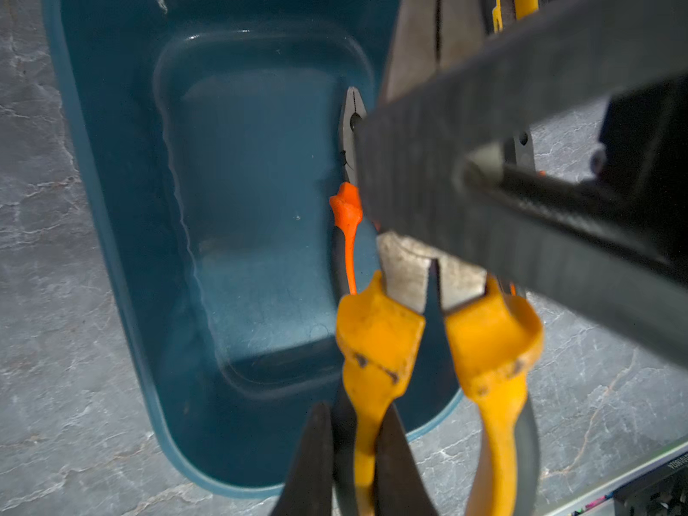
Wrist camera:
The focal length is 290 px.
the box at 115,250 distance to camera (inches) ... 4.4
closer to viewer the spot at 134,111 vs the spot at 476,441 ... spot at 134,111
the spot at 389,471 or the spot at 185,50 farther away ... spot at 185,50
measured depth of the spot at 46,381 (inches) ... 6.6
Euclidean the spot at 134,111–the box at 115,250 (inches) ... 3.0
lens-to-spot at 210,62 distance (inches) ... 6.8
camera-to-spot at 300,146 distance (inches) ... 7.5
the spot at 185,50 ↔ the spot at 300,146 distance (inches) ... 3.2
